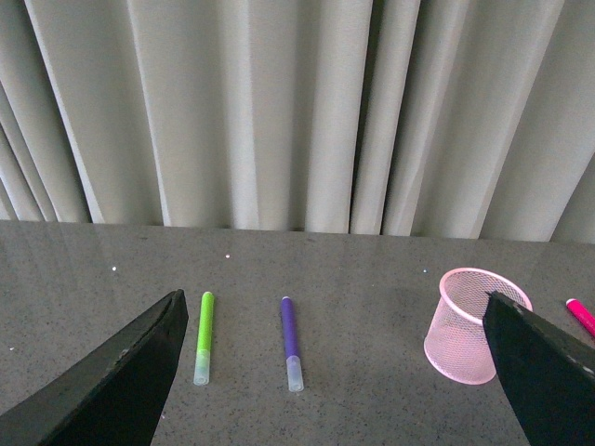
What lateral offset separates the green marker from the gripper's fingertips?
4.7 inches left
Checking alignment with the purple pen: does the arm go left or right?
left
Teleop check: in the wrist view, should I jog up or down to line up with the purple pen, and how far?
10.2 inches down
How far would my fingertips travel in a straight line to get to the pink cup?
13.4 inches
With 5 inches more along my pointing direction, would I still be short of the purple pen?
yes
